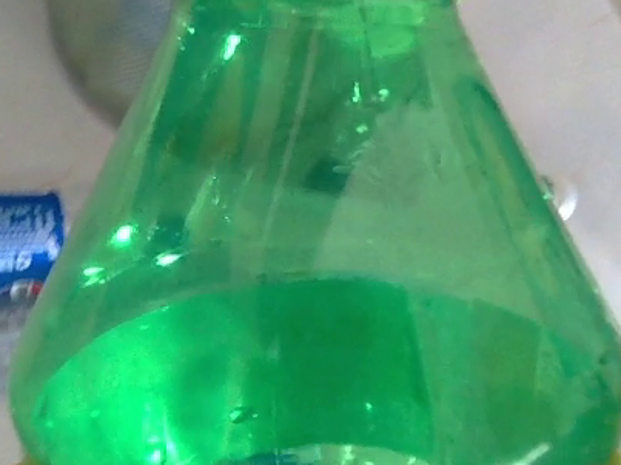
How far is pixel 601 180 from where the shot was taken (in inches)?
22.59

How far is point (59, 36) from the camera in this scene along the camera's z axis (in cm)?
38.8

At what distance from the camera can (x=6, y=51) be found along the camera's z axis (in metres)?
0.401

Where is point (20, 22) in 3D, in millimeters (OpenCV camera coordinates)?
(-197, -143, 413)

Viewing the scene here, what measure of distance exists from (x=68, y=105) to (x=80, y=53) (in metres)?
0.047

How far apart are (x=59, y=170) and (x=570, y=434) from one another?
37.9 cm

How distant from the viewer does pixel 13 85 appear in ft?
1.291

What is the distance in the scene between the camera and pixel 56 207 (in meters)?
0.317

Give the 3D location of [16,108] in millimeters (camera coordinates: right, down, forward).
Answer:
(-188, -79, 389)

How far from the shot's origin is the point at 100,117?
40.3cm

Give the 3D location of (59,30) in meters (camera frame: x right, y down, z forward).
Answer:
(-0.158, -0.127, 0.383)

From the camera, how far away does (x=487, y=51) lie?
584mm

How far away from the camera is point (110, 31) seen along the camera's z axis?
1.069ft

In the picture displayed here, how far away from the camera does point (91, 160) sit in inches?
15.50
